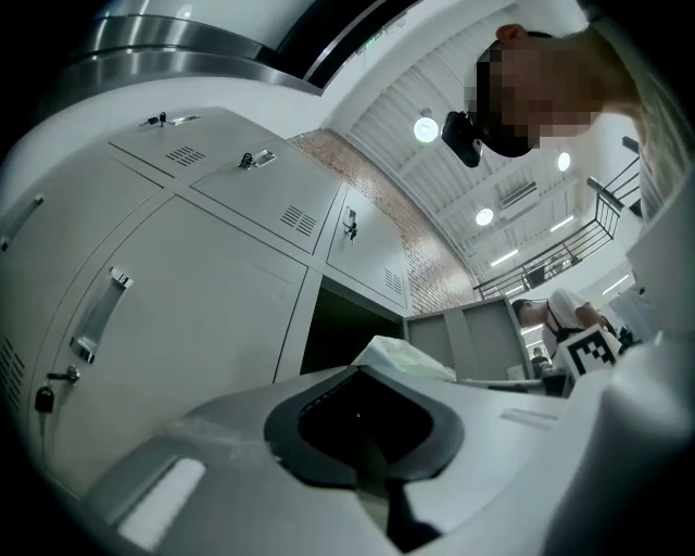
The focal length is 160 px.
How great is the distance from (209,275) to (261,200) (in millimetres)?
182

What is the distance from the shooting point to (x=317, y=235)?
33.2cm

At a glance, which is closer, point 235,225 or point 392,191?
point 235,225

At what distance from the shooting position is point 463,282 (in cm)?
313.3

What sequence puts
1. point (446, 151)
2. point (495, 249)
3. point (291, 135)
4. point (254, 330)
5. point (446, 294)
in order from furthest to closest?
point (495, 249) → point (446, 151) → point (446, 294) → point (291, 135) → point (254, 330)

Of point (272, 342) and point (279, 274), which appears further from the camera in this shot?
point (279, 274)

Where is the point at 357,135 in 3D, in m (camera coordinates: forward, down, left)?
(2.893, -3.174, -0.177)

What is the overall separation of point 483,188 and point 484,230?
1376 millimetres

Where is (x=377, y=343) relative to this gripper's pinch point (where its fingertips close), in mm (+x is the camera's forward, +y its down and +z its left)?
(69, 19, -24)

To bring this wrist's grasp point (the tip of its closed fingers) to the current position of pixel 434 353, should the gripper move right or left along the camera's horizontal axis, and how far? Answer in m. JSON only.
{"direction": "right", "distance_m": 0.179}

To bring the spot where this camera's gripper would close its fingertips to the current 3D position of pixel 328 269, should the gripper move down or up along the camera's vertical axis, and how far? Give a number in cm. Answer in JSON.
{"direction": "up", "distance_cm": 7.3}

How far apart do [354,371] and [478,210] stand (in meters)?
5.418

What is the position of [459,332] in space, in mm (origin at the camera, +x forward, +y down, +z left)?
(302, 112, -234)

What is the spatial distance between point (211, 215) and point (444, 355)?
500mm

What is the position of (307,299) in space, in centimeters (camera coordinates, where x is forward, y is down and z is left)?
(24.9, 3.0, 6.5)

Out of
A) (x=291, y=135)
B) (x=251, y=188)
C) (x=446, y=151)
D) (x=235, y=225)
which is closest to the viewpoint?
(x=235, y=225)

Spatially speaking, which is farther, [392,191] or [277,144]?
[392,191]

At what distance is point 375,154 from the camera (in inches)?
117.94

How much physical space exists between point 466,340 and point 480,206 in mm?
5151

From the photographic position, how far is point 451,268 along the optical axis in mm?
2890

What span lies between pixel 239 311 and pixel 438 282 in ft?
7.182

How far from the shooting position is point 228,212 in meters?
0.219

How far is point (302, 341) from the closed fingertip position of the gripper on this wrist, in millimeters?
130

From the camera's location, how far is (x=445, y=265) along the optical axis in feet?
8.755

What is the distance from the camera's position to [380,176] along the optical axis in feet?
8.953

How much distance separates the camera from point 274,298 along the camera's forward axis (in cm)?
21.4

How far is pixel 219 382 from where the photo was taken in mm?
128
